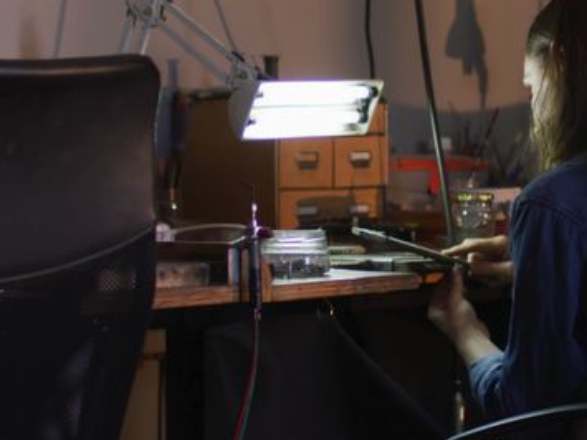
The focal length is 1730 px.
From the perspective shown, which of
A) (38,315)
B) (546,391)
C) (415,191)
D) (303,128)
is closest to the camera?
(38,315)

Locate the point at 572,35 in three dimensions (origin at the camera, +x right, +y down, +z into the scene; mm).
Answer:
(389, -257, 2378)

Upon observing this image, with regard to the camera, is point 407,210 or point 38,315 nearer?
point 38,315

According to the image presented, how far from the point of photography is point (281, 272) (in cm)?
259

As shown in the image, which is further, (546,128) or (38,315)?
(546,128)

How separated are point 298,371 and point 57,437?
3.49ft

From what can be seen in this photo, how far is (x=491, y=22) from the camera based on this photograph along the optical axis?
3869 mm

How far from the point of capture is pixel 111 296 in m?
1.71

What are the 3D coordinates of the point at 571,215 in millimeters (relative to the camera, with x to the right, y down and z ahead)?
(353, -5, 2179)

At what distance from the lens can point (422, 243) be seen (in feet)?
10.0

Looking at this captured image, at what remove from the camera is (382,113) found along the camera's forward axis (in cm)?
315

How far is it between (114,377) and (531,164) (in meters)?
2.12

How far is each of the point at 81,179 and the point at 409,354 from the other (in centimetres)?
152

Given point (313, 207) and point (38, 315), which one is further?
point (313, 207)

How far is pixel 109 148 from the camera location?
5.46 feet

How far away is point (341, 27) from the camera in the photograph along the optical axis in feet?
11.6

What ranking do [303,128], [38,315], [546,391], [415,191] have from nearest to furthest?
[38,315]
[546,391]
[303,128]
[415,191]

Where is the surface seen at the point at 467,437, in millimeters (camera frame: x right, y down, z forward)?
(201, 251, 1998)

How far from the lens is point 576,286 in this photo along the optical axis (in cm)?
216

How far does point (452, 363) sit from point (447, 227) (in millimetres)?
289

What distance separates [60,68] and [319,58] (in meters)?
1.92

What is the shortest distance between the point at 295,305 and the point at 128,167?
0.95m

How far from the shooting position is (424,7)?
3.68m
